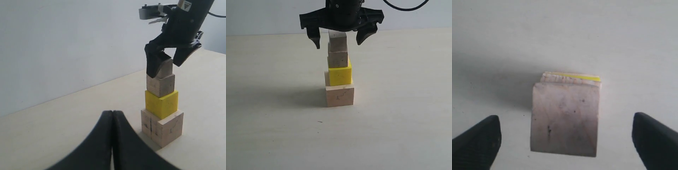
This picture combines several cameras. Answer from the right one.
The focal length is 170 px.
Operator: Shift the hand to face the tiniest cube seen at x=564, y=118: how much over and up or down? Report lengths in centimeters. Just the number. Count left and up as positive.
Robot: (0.2, 1.6)
